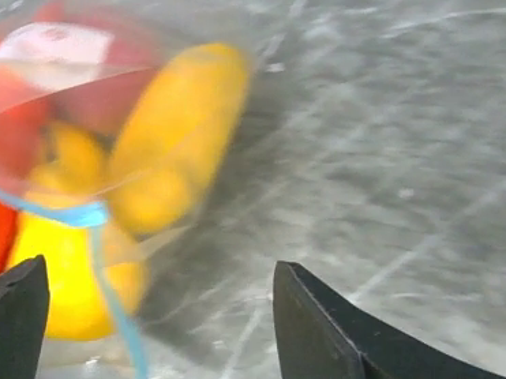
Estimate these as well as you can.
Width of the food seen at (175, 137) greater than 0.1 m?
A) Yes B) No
B)
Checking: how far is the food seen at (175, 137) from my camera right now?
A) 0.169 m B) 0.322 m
B)
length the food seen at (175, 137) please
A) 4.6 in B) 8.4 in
A)
